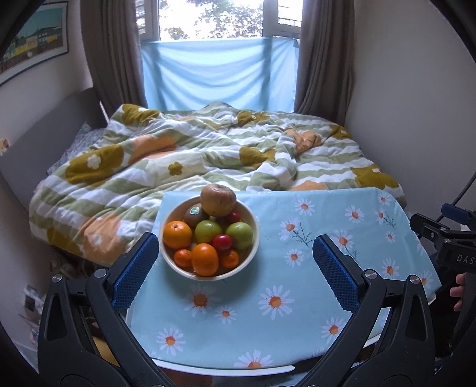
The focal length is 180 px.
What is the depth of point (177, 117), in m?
1.15
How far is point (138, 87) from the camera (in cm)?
116.7
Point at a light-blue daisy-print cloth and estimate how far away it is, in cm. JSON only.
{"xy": [276, 313], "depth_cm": 25.3}
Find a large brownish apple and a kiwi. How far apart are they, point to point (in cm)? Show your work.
Large brownish apple: at (217, 198), depth ≈ 34.2 cm
Kiwi: at (195, 214), depth ≈ 36.4 cm
Difference across the image ≈ 5.8 cm
Depth difference = 36.4 − 34.2 = 2.2 cm
Straight-line distance = √(difference across the image² + depth difference²) = √(5.8² + 2.2²) = 6.2 cm
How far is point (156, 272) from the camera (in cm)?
30.5
